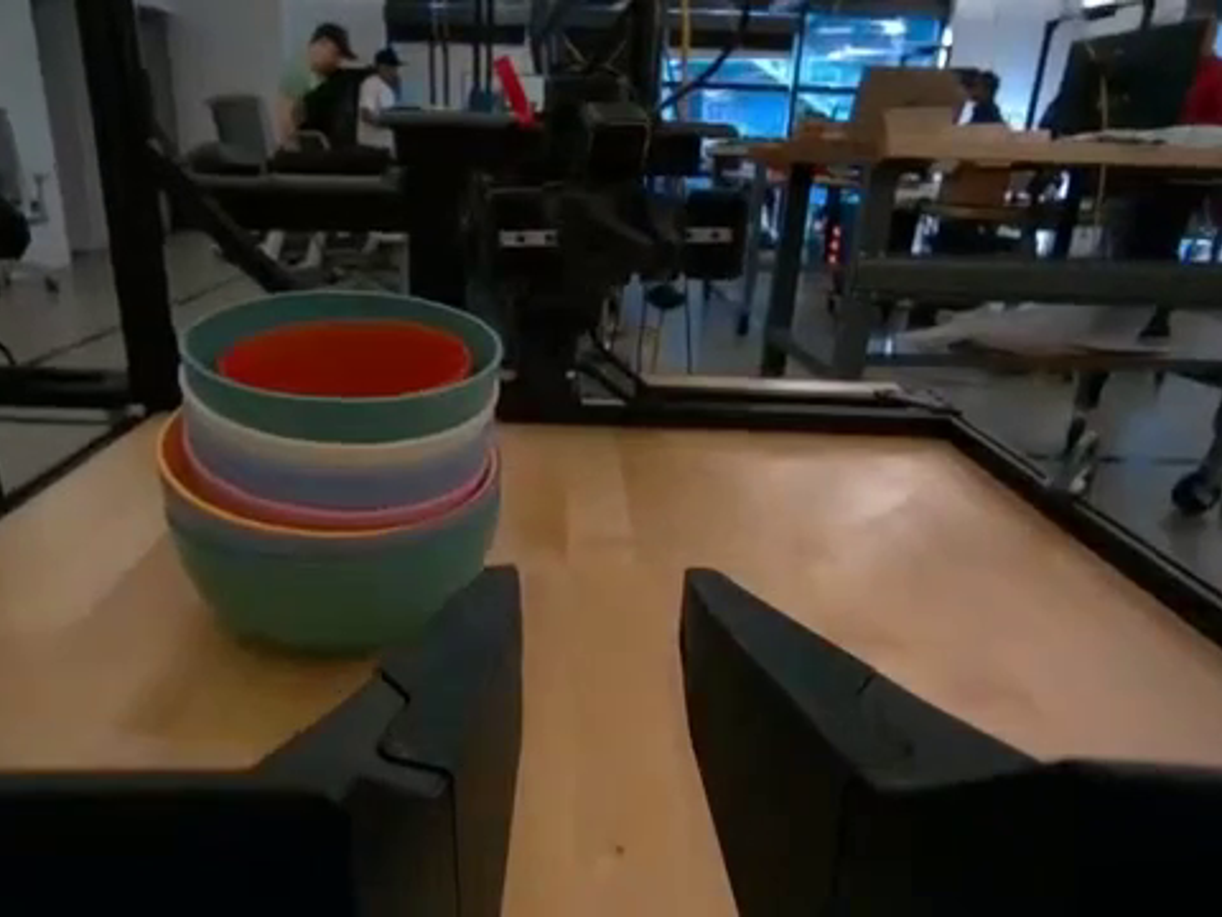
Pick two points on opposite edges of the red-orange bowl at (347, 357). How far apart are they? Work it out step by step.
True size ≈ 12.2 cm
Edge pixels: (222, 359), (469, 359)
Size in the image = 469 − 222 = 247 px
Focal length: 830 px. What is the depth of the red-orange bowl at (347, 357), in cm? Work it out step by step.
Depth = focal length × true size ÷ size in the image = 830 × 12.2 ÷ 247 = 41.0 cm
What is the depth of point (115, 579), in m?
0.48
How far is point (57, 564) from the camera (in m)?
0.49
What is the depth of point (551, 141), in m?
0.62
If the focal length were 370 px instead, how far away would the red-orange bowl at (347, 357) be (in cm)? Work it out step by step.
Depth = focal length × true size ÷ size in the image = 370 × 12.2 ÷ 247 = 18.3 cm
